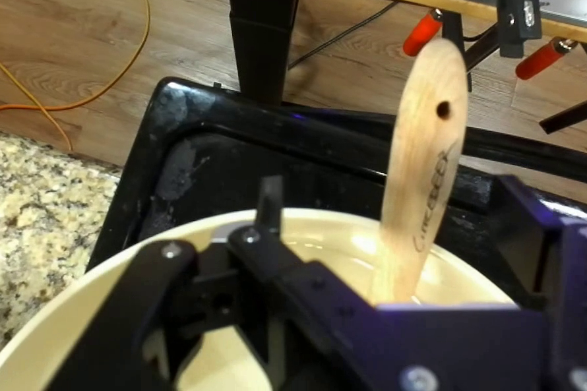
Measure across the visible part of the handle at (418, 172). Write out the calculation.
Physical size ≈ 2.3 cm
Edges: (388, 167), (454, 179)
Apparent size = √((454 − 388)² + (179 − 167)²) = 67 px
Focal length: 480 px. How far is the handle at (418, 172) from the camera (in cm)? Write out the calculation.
Depth = focal length × physical size / apparent size = 480 × 2.3 / 67 = 16.5 cm
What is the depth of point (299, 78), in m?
1.29
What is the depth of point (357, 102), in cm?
128.8
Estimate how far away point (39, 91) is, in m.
1.20
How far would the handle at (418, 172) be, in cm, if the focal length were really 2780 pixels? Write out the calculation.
Depth = focal length × physical size / apparent size = 2780 × 2.3 / 67 = 95.4 cm
